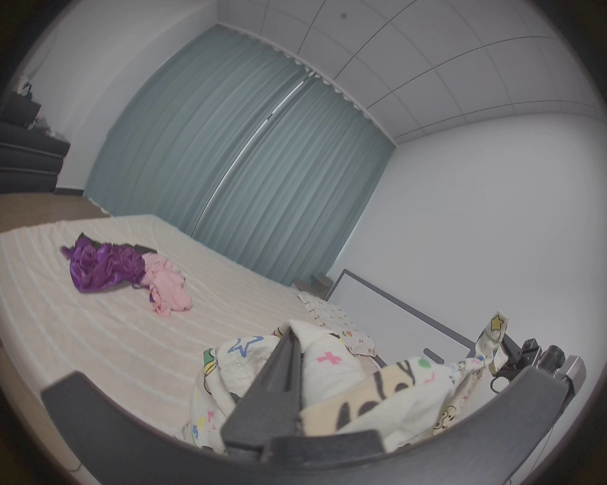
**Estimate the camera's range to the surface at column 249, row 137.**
4.9 ft.

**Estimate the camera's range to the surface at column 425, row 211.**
4.1 ft.

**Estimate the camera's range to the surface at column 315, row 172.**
5.9 ft.

